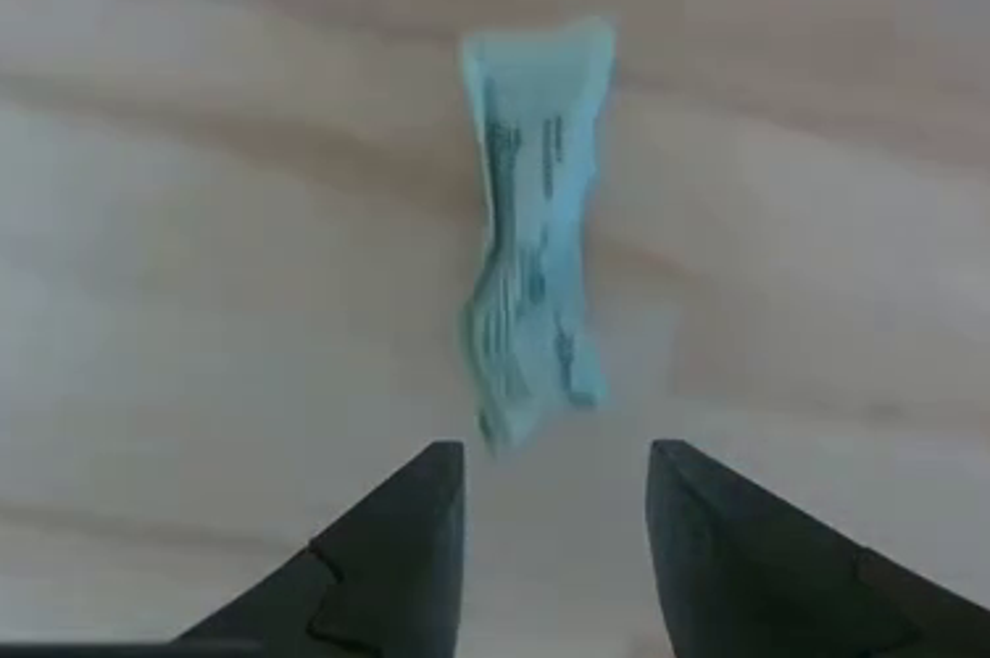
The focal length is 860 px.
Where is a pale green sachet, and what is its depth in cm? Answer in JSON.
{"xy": [535, 72], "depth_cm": 11.4}
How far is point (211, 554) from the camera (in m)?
0.13
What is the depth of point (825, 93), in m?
0.12
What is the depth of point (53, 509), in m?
0.13
